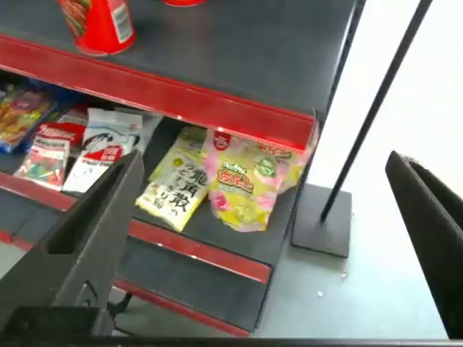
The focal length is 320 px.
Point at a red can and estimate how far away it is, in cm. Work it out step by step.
Position in the image: (99, 21)
Edges: (70, 27), (132, 27)
Span in pixels = 132 - 70 = 62 px
Actual span ~ 6.1 cm
Distance from the camera = focal length * actual span / span in pixels = 320 * 6.1 / 62 = 31.5 cm
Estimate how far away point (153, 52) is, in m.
0.35
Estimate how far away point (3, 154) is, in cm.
76.7
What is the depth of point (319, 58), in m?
0.35
